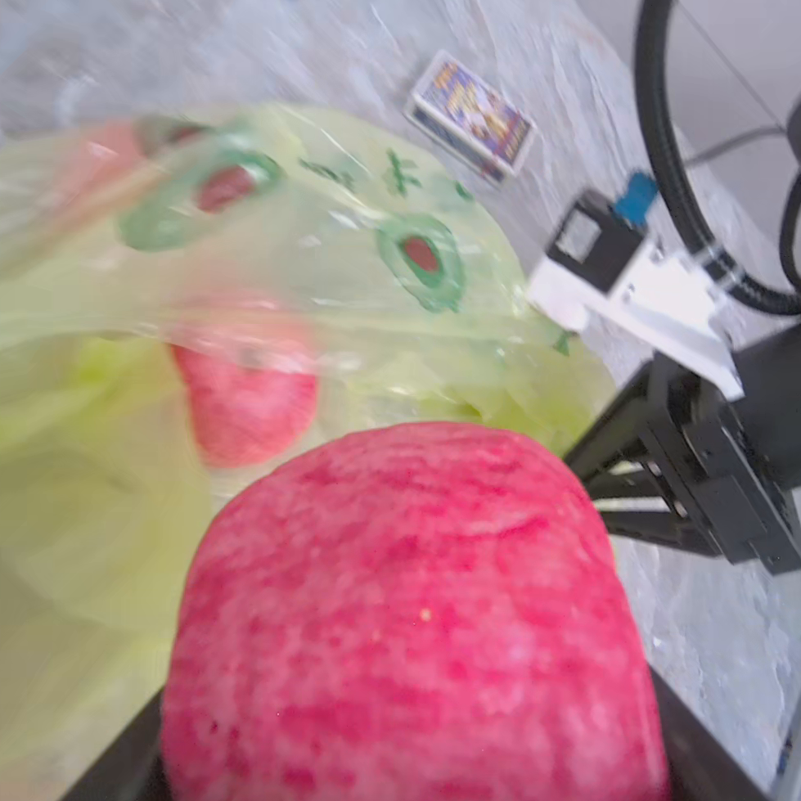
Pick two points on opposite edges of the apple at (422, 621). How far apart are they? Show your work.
True size ≈ 6.1 cm
Opposite edges: (178, 621), (635, 621)
Size in pixels = 635 − 178 = 457 px
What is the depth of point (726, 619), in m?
0.341
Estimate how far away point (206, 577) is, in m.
0.075
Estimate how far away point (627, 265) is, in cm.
20.8
